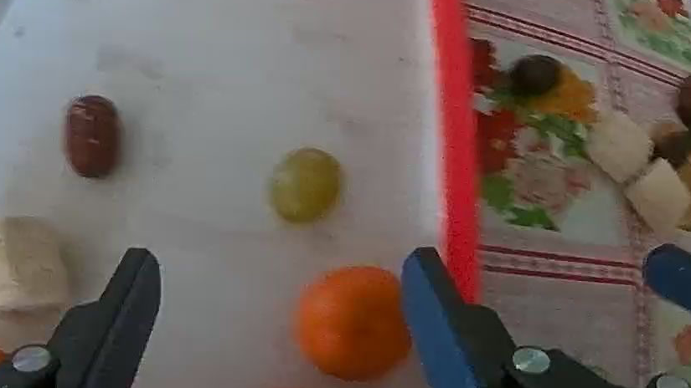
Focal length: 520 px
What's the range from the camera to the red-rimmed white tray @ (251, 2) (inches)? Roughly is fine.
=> 9 in
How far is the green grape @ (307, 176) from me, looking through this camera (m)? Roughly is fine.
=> 0.16 m
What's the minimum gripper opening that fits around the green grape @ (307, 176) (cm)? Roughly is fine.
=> 2 cm
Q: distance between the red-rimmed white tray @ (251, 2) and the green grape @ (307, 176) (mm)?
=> 93 mm
